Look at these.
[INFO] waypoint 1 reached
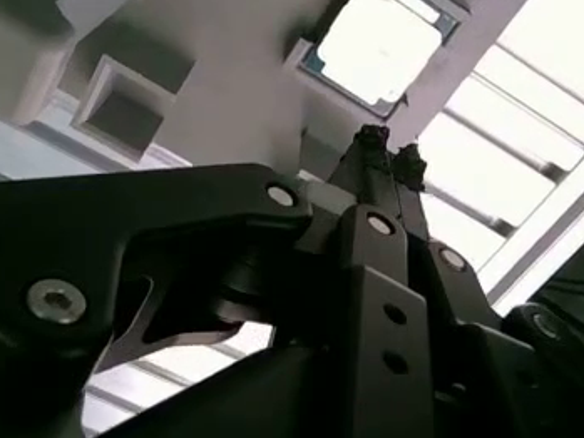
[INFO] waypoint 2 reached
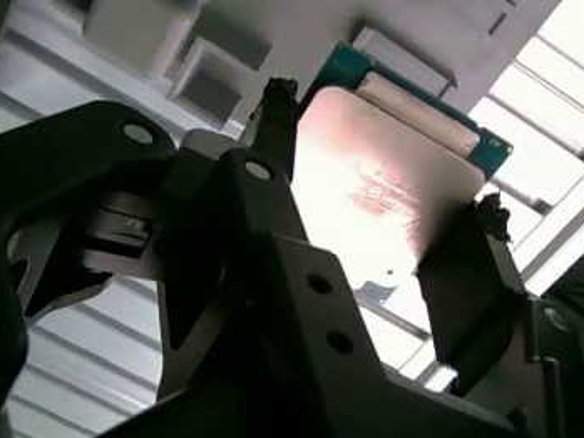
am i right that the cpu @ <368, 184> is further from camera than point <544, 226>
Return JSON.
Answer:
{"value": false}
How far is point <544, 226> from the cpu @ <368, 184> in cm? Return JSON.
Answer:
{"value_cm": 28.4}
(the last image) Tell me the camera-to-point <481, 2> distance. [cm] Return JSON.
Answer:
{"value_cm": 31.6}
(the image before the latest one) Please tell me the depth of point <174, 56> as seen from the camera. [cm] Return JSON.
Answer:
{"value_cm": 30.8}
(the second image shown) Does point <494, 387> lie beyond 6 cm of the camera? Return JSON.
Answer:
{"value": true}
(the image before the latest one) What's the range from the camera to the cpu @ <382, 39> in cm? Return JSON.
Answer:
{"value_cm": 28.3}
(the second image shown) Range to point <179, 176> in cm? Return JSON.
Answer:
{"value_cm": 10.9}
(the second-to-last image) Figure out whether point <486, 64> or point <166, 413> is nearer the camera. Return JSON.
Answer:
{"value": "point <166, 413>"}
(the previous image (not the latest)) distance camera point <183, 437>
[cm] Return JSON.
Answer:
{"value_cm": 6.9}
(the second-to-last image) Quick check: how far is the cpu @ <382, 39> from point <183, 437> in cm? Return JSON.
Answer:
{"value_cm": 24.1}
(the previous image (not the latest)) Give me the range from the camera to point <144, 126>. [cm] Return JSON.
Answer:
{"value_cm": 31.1}
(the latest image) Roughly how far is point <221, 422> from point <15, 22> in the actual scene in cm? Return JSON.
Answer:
{"value_cm": 36.1}
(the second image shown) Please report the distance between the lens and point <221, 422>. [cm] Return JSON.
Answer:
{"value_cm": 7.1}
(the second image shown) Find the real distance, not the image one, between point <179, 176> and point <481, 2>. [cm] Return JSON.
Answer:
{"value_cm": 25.4}
